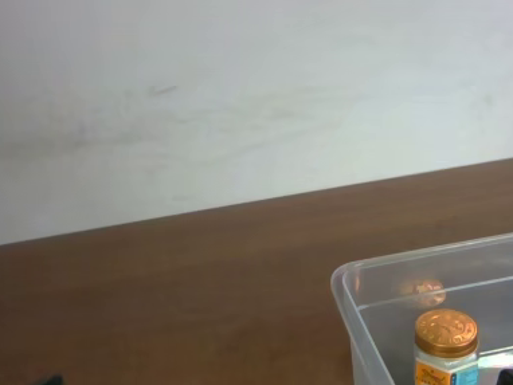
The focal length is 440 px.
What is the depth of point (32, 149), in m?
0.551
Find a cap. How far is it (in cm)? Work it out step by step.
Position in the image: (446, 327)
Endpoints: (416, 333), (477, 333)
Size in the image = 477 − 416 = 61 px
Actual size ≈ 3.7 cm
Depth = focal length × actual size ÷ size in the image = 440 × 3.7 ÷ 61 = 26.7 cm
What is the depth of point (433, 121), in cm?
62.9
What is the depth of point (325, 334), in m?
0.372
